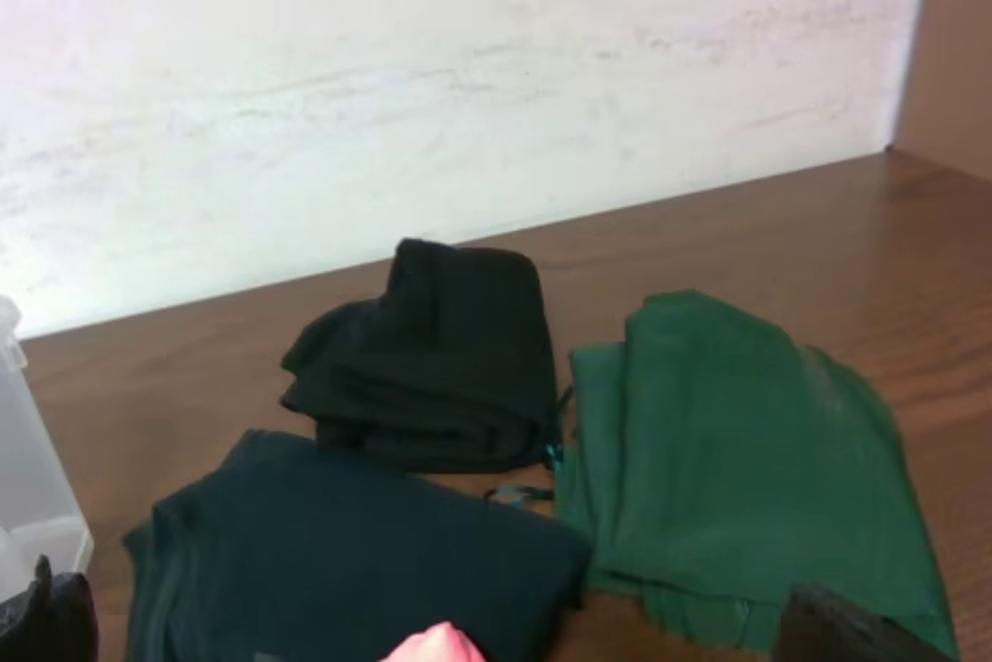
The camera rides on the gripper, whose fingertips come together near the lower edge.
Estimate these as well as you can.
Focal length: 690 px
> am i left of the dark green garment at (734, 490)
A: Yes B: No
A
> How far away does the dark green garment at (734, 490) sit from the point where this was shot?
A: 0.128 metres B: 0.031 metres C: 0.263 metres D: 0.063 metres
C
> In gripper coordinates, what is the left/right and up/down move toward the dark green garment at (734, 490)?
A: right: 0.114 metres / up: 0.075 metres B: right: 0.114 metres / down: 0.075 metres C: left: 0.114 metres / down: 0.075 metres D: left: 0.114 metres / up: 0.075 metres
B
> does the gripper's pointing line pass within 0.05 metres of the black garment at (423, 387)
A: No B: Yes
A
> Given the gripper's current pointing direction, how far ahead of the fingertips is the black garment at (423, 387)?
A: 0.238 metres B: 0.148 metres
A
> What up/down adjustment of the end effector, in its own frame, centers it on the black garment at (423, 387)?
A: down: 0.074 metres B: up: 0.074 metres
A
